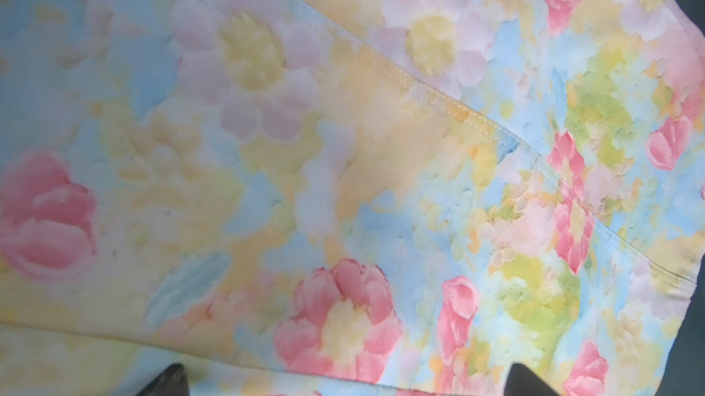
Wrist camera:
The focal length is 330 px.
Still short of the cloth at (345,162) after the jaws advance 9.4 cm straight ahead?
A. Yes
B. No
B
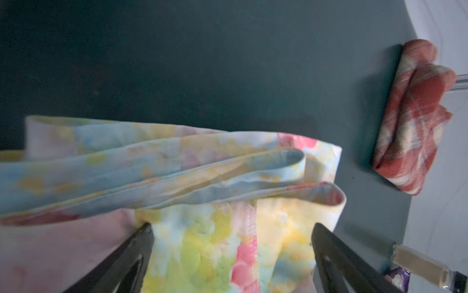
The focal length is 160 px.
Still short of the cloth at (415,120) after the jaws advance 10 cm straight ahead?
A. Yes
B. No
A
